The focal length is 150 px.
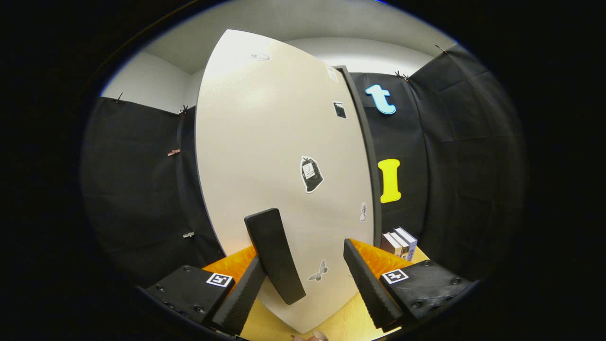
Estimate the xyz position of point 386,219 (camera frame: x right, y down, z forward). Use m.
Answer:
(0.511, 0.312, 0.870)

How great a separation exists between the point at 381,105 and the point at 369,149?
725 mm

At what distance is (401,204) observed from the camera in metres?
0.854

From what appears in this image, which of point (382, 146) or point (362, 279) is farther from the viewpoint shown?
point (382, 146)

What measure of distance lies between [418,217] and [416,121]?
0.753m

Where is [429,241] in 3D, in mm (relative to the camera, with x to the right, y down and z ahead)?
(887, 538, 764)

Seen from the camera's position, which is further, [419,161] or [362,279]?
[419,161]

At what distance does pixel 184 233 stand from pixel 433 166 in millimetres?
1737

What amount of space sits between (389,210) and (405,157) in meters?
0.397

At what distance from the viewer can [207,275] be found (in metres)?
0.061

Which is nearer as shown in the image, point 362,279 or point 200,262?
point 362,279

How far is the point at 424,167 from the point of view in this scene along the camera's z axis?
81.9 centimetres

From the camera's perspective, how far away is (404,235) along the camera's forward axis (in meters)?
0.470

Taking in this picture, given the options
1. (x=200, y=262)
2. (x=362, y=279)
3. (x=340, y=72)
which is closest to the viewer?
(x=362, y=279)

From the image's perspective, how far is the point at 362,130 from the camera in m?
0.344

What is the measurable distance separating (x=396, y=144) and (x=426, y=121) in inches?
13.12

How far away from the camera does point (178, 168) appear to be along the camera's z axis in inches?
31.36

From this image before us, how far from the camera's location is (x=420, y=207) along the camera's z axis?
2.755 feet

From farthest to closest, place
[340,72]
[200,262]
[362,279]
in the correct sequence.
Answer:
[200,262] > [340,72] > [362,279]

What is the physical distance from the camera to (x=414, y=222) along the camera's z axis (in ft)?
2.786

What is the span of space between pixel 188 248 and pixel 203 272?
3.610 feet

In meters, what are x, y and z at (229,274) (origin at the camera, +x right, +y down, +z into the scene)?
(-0.053, 0.077, 0.076)

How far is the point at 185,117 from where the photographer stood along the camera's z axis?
0.819 m
